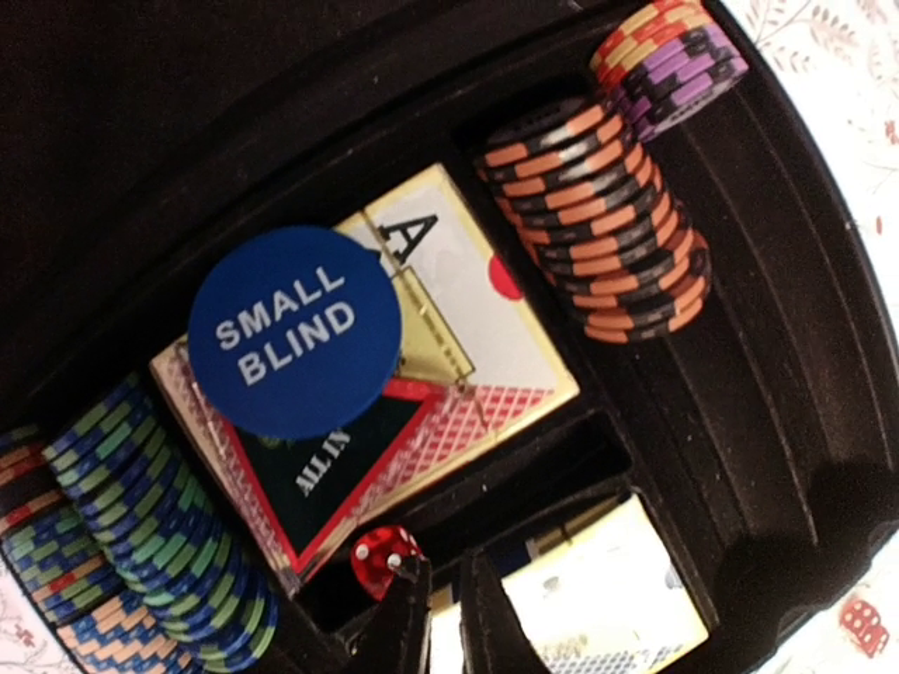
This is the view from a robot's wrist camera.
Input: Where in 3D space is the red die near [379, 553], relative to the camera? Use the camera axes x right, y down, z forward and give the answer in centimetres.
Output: -1.7, 5.8, 11.5
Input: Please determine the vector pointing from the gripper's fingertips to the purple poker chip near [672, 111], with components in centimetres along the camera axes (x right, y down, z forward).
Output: 5.6, -10.6, 0.8
